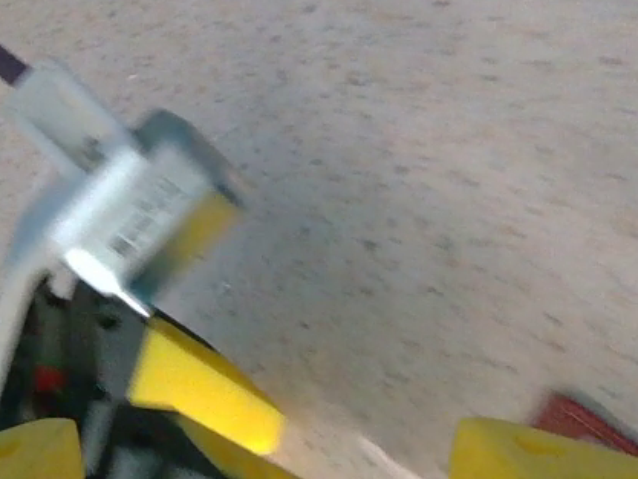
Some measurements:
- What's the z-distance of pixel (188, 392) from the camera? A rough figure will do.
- About 8 inches from the camera.
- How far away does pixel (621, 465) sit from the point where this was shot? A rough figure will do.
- Around 3 inches.
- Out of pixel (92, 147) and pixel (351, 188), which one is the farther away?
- That would be pixel (351, 188).
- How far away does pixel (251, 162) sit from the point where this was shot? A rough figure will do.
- The depth is 10 inches.
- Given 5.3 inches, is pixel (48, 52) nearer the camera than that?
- no
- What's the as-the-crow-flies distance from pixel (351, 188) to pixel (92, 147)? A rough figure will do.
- Roughly 4 inches.
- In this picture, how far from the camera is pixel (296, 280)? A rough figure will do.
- Roughly 9 inches.
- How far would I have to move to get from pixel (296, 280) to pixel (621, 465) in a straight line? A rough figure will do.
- Roughly 6 inches in a straight line.
